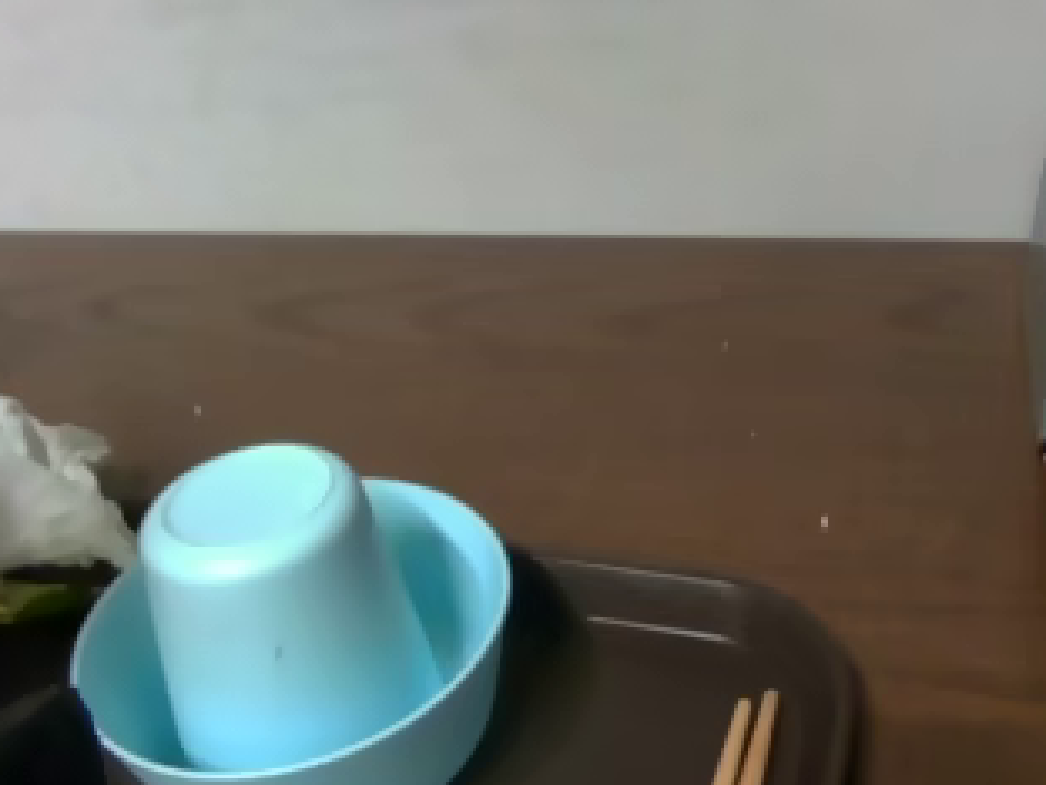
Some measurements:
(1) Which horizontal direction should the pale blue-white cup be moved so that it is in the centre of the image, not off to one side?
[1] right [2] left
Solution: 1
(2) Is the pale blue-white cup less than 3.4 cm in width?
[1] No [2] Yes
Solution: 1
